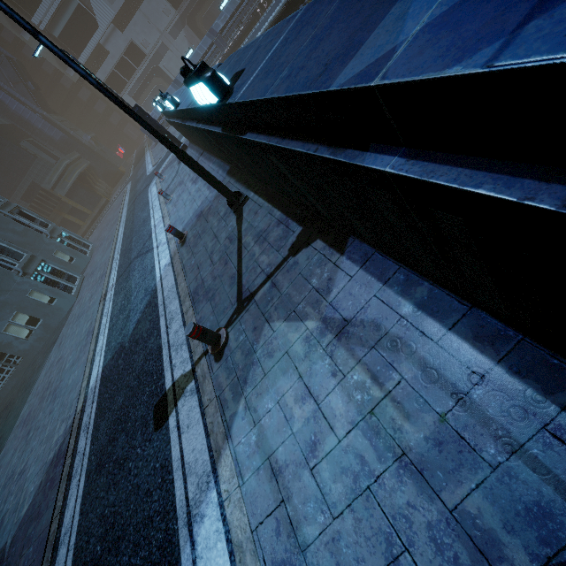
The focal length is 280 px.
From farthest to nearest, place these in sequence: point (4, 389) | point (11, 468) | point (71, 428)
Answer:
1. point (4, 389)
2. point (11, 468)
3. point (71, 428)

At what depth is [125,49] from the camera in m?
44.7

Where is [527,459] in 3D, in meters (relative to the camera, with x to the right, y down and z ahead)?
(1.55, 1.12, 1.79)

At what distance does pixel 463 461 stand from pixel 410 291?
1454mm

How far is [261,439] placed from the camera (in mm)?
3240

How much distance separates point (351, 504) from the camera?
2.33 meters

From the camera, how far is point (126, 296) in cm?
1009

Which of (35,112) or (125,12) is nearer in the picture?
(35,112)

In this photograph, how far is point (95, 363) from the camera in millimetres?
8945

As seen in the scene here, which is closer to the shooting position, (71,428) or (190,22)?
(71,428)

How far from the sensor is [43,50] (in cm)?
4344

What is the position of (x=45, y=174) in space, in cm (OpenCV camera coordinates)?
(-2905, -1325, 3462)

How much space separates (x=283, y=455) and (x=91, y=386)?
24.9 ft

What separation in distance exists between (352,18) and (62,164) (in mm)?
44410

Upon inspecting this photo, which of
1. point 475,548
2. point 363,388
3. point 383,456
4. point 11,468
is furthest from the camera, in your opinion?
point 11,468

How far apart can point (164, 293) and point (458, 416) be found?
23.3ft

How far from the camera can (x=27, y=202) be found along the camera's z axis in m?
35.5

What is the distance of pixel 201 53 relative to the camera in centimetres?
2873

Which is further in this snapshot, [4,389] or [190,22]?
[190,22]

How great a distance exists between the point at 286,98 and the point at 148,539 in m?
5.29

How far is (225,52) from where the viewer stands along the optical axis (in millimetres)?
29625

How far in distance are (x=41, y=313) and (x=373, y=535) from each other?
69.5ft

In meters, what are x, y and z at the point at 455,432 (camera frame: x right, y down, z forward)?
(1.28, 1.10, 2.09)
